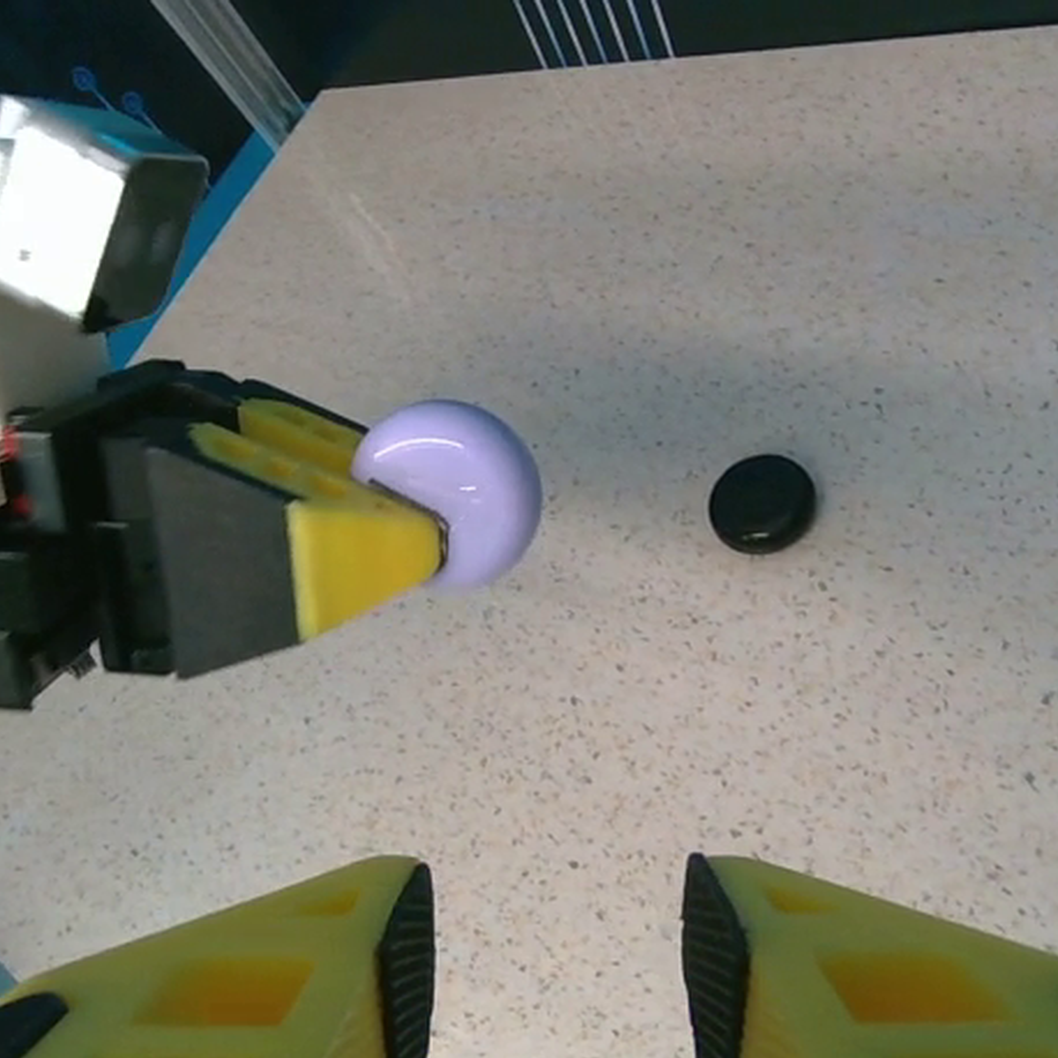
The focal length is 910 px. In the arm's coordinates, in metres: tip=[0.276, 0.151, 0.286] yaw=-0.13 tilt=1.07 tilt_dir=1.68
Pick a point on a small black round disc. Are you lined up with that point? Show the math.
Small black round disc: pixel (763, 497)
Going straight down, the gripper lands at: (881, 1055)
Offset right in the image: about -0.006 m
Offset up in the image: about 0.223 m
Image right, in the arm's axes = (cos(yaw), sin(yaw)) = (cos(-0.13), sin(-0.13)) = (0.992, -0.130)
Image up, in the arm's axes = (-sin(yaw), cos(yaw)) = (0.130, 0.992)
Move = offset right * image right + offset up * image up = -0.006 * (0.992, -0.130) + 0.223 * (0.130, 0.992) = (0.023, 0.222) m
New position = tip + move = (0.276, 0.151) + (0.023, 0.222) = (0.299, 0.373) m
Length of the move = sqrt(0.023^2 + 0.222^2) = 0.223 m
Lined up (within 0.02 m)? 0.223 >= 0.02, so no
